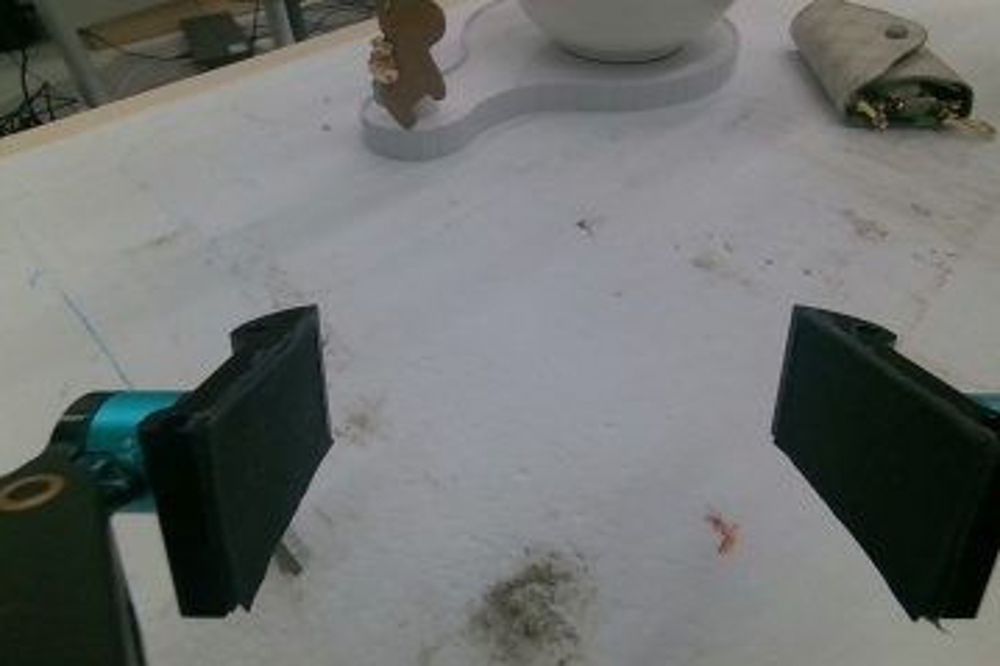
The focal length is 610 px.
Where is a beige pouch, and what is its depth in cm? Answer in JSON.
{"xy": [889, 84], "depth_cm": 30.0}
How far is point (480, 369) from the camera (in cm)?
19.9
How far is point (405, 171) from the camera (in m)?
0.29
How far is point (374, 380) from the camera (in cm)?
19.7
